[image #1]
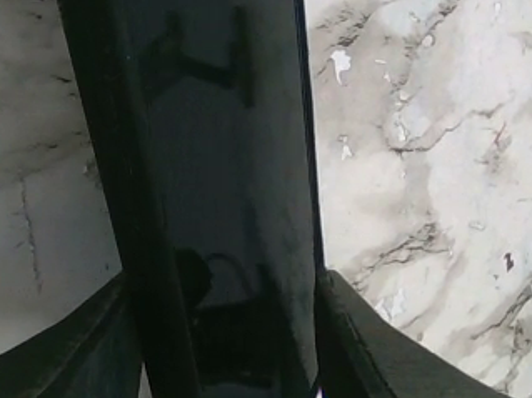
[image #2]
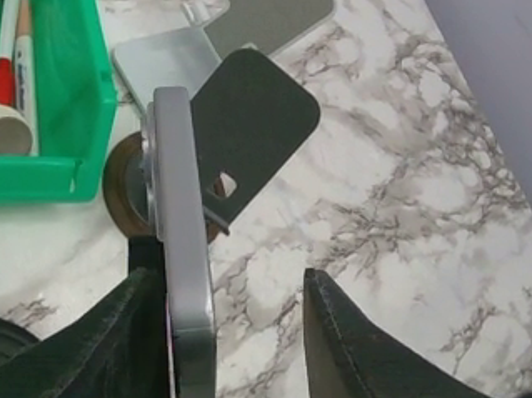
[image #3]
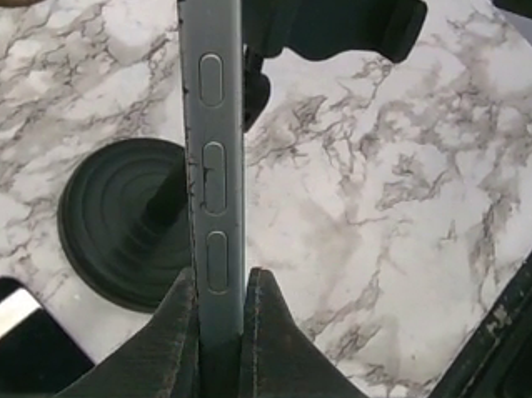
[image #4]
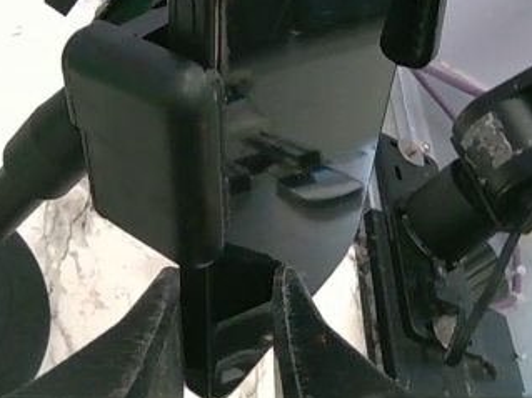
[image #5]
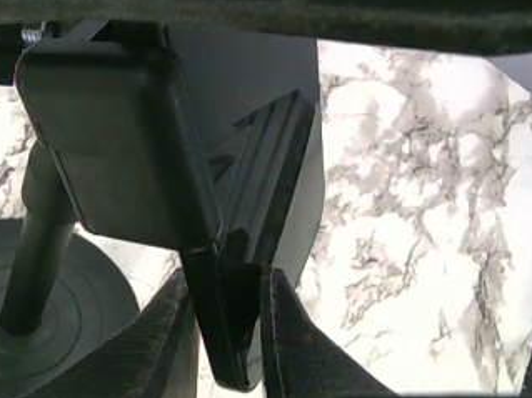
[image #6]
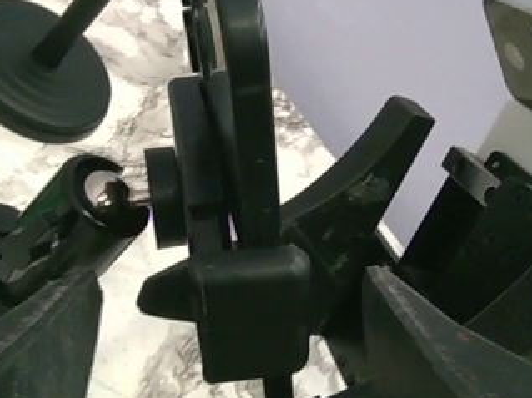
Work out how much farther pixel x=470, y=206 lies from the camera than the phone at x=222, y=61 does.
105 mm

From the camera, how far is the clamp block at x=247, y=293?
132 mm

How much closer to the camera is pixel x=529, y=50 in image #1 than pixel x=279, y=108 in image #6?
431 mm

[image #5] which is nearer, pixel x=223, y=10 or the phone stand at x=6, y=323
pixel x=223, y=10

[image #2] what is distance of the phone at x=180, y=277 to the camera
112 mm

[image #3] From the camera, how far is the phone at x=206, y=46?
77 mm

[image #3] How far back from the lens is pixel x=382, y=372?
430 mm

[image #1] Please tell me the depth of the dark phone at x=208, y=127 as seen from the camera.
130 mm

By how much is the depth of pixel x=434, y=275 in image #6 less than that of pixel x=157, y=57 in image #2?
262 mm

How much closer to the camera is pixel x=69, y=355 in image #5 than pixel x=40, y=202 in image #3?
91 mm

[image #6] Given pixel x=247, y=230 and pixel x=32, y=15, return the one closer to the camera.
pixel x=247, y=230

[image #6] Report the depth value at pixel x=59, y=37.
424 mm

